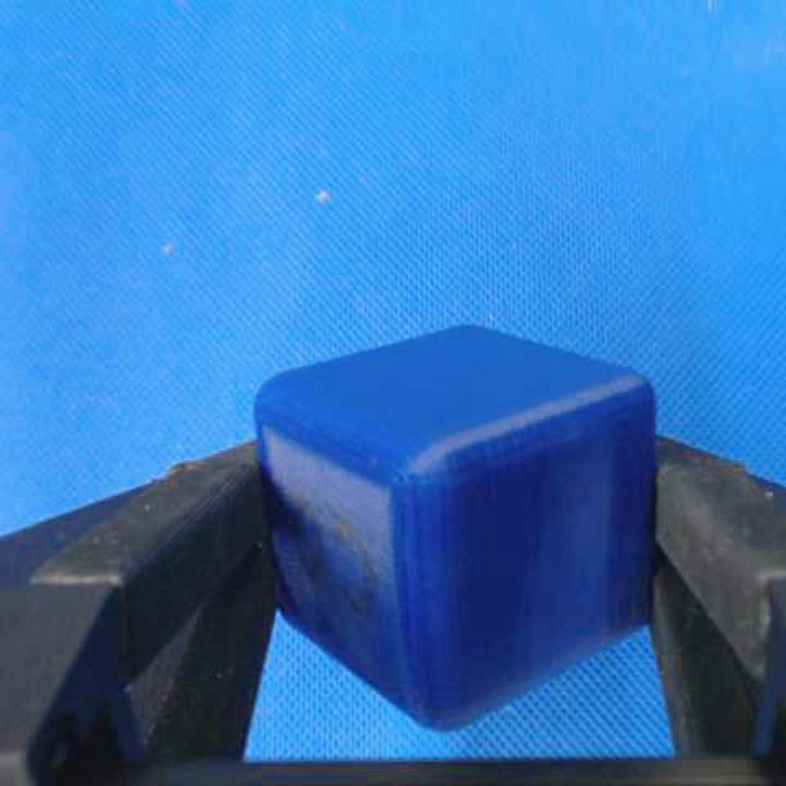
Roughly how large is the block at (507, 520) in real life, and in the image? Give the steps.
Physical size ≈ 4.9 cm
Edges: (276, 555), (653, 498)
Size in the image = √((653 − 276)² + (555 − 498)²) = 381 px
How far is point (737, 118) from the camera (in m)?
0.22
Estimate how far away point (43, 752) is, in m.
0.08
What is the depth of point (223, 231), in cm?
21.5
